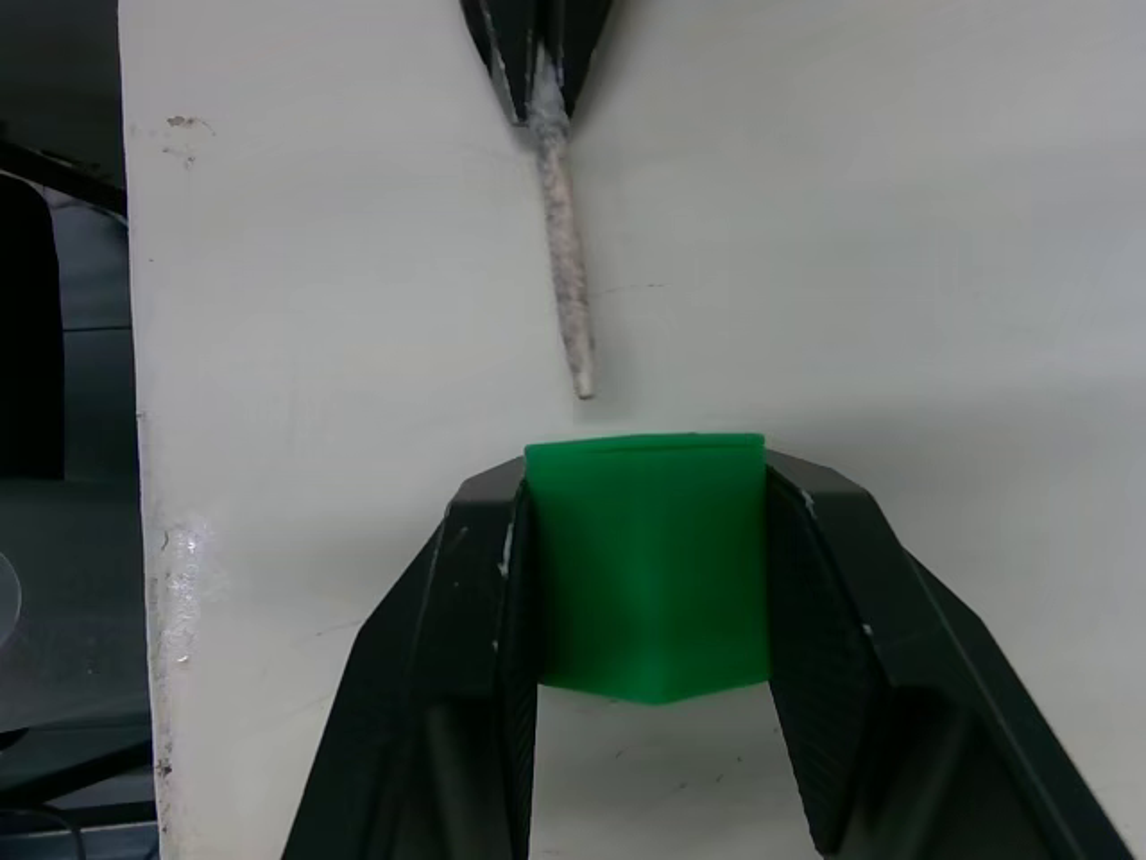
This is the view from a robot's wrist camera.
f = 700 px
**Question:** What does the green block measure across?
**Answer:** 27 mm

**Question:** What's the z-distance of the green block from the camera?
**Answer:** 76 mm

